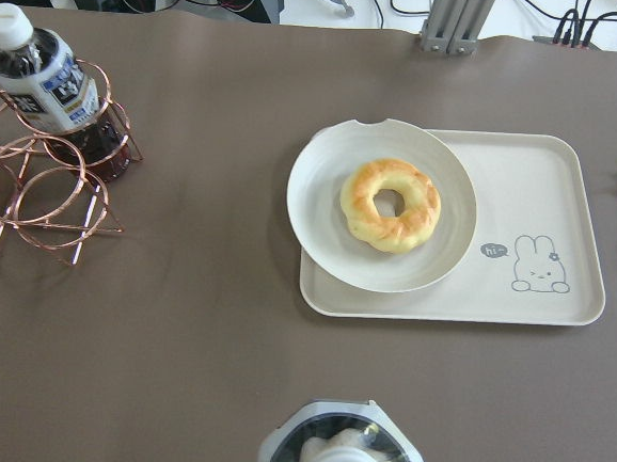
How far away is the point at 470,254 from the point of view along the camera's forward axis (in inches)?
20.51

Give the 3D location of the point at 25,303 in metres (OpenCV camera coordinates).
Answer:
(-0.280, 0.072, 0.491)

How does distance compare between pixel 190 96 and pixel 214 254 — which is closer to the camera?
pixel 214 254

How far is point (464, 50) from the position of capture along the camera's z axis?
2.029ft

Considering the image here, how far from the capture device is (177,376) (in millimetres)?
468

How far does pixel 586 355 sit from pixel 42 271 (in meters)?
0.548

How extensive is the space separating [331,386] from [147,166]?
0.308 metres

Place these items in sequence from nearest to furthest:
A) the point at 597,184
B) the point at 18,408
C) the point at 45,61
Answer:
1. the point at 45,61
2. the point at 18,408
3. the point at 597,184

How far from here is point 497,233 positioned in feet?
1.745

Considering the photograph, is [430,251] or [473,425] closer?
[473,425]

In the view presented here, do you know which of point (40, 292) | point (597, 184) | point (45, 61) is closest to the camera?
point (45, 61)

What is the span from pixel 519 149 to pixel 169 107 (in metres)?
0.411

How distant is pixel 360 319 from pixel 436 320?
0.075 metres

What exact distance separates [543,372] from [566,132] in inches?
11.25

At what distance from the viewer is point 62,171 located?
54.8cm

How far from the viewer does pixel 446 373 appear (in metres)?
0.475

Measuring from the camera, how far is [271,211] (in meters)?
0.535

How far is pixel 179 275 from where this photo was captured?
1.660 ft

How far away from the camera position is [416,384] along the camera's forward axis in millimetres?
470

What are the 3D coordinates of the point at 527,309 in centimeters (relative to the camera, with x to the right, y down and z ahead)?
(22.0, 7.9, 50.0)

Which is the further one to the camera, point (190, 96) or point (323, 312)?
point (190, 96)

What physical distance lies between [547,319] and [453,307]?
0.307 feet

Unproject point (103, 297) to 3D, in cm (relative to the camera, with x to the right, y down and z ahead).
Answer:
(-20.5, 6.6, 49.5)
